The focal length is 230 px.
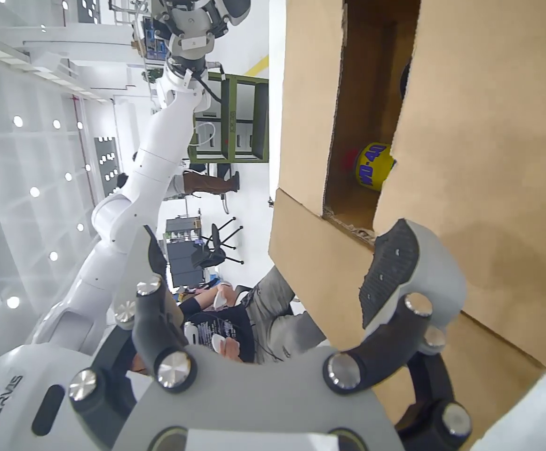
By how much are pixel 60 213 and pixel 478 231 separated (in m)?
6.790

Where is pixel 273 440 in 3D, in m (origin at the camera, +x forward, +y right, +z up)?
(0.047, 0.000, -0.046)

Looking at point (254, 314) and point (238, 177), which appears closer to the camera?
point (254, 314)

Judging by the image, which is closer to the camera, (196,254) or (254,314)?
(254,314)

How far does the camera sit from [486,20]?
0.089 m

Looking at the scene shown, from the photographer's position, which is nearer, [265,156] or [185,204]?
[265,156]

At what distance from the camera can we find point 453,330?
136 millimetres

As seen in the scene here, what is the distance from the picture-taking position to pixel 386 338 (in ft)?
0.207

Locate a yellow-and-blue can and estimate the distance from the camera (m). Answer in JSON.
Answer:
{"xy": [374, 167], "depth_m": 0.281}

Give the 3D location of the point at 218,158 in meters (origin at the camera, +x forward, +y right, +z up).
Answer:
(1.866, -0.458, 0.563)

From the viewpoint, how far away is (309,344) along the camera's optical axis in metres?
0.926

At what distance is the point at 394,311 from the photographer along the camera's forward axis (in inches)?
2.79

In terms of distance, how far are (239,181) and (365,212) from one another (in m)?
3.033

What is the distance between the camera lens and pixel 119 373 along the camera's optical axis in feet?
0.231

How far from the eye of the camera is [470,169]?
0.113 meters

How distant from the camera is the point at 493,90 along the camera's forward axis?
0.313 ft

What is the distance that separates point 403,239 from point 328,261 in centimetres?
16.3
